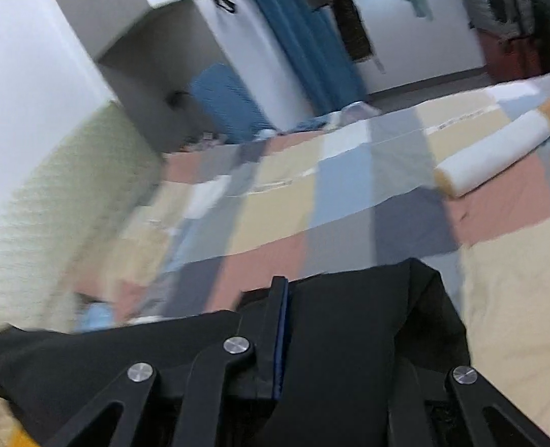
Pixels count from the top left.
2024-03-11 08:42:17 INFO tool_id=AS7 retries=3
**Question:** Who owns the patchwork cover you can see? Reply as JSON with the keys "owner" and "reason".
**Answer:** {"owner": null, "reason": "The photo can't show who owns it."}

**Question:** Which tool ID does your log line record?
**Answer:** The log line records tool ID AS7.

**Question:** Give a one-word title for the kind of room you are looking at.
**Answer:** Bedroom

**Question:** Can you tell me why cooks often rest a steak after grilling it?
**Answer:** Resting helps the meat hold on to its juices when it is sliced.

**Question:** I need the actual distance from pixel (521,298) to the patchwork quilt near (533,257), not the on-screen one. A rough figure will do.
**Answer:** Estimated: 79mm.

**Question:** How far away does pixel (313,94) sit from the point where this was shot? A rough figure will do.
**Answer:** The depth is 2169mm.

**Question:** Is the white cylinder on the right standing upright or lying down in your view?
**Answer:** Lying on its side

